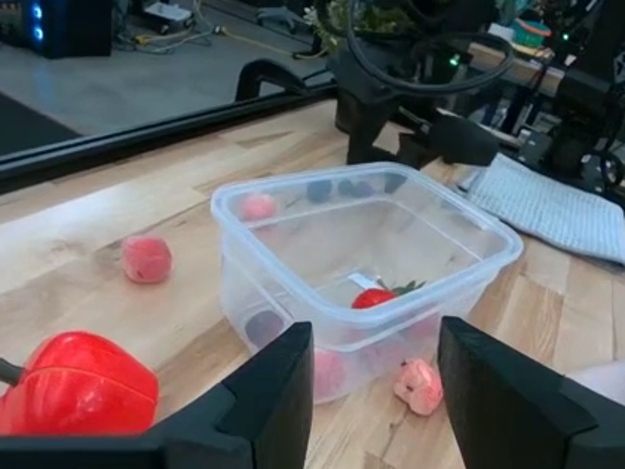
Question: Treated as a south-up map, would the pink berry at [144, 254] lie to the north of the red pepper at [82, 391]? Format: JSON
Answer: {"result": "no"}

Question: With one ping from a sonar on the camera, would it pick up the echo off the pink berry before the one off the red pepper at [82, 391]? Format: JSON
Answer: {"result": "no"}

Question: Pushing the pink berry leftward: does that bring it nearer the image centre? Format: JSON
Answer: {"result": "no"}

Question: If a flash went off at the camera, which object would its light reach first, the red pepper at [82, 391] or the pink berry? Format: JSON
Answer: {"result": "the red pepper"}

